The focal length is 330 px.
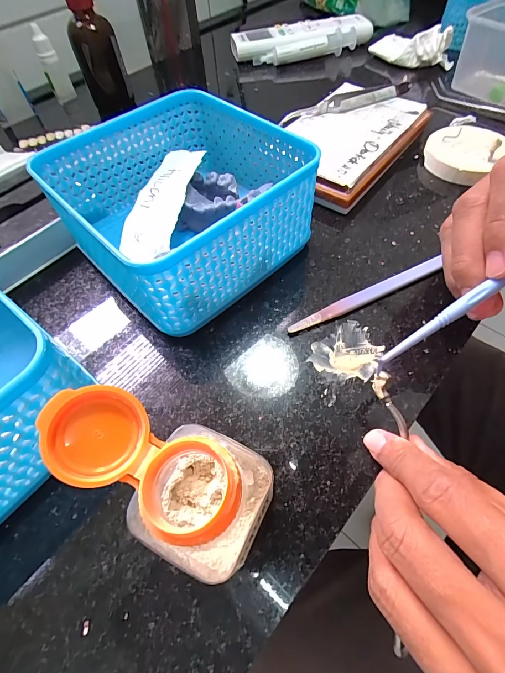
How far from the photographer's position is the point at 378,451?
0.150 meters

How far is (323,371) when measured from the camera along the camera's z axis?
18.3 cm

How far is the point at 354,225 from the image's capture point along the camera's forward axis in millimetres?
246

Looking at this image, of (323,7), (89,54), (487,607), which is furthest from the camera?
(323,7)

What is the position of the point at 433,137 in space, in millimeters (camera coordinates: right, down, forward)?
(156, -170, 280)

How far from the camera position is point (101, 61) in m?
0.336

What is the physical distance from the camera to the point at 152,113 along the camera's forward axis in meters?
0.229

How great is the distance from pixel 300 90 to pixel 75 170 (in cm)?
35.5

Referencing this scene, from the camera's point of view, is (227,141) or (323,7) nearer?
(227,141)

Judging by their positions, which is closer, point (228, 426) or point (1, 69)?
point (228, 426)

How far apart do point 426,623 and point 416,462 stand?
51 mm

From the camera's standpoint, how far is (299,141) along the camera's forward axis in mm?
191

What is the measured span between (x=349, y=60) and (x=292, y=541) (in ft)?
1.747

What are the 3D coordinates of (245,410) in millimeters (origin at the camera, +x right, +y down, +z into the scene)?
(-4, 40, 173)

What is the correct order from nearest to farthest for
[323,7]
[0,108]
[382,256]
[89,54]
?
[382,256] < [89,54] < [0,108] < [323,7]

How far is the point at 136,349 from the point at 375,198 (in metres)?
0.214

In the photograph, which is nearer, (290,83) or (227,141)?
(227,141)

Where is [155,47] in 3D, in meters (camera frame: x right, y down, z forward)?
(-0.139, -0.413, 0.470)

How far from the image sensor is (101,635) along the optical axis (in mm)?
126

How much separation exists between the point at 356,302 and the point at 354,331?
2.0 cm

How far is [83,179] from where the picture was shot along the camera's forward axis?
0.223 m

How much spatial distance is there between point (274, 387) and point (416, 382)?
0.077 metres

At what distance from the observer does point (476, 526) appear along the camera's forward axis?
0.336 feet
